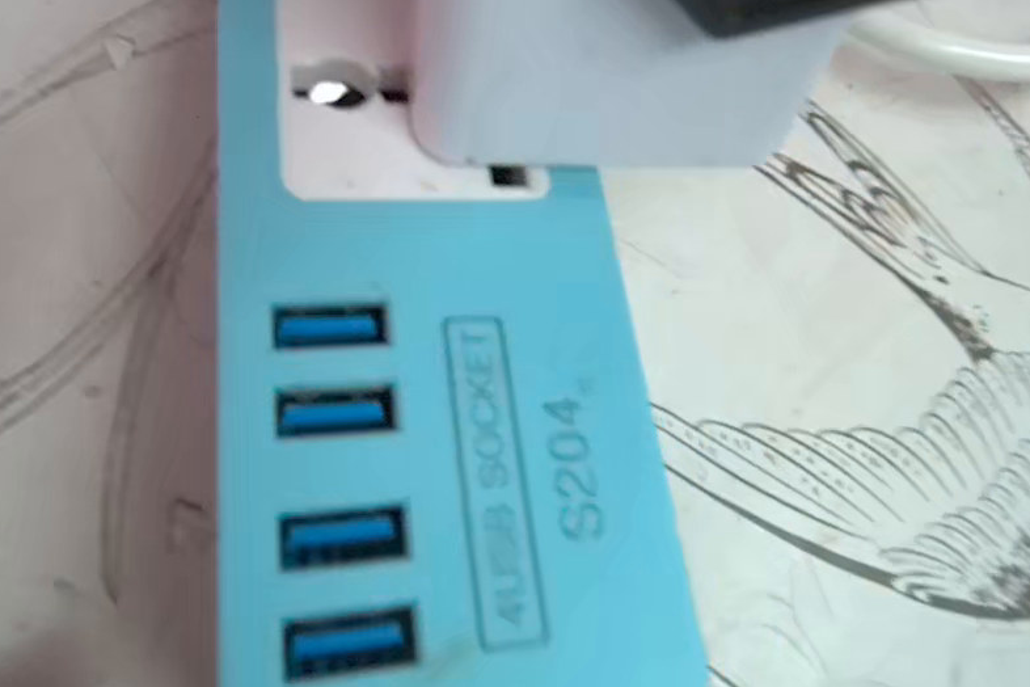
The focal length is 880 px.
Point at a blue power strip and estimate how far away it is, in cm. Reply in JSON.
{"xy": [456, 616], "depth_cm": 9.4}
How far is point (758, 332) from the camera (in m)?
0.160
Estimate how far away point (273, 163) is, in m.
0.110
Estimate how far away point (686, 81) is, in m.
0.110
